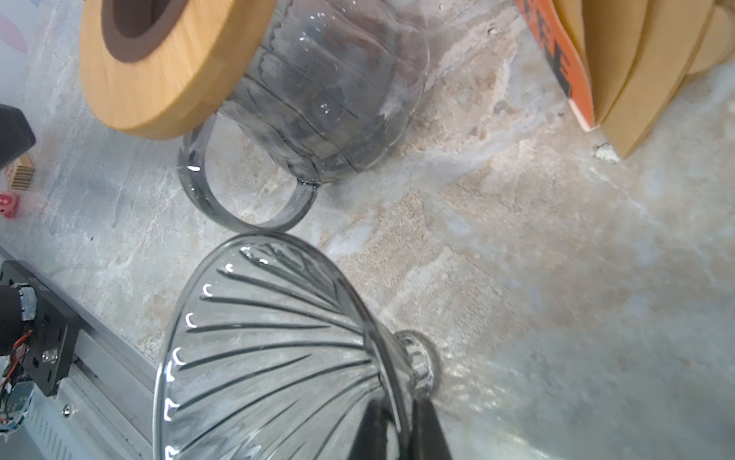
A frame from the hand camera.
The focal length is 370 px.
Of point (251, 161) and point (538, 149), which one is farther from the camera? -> Point (251, 161).
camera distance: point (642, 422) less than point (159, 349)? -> Yes.
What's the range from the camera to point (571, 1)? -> Approx. 100 millimeters.
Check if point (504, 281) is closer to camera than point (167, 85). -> No.
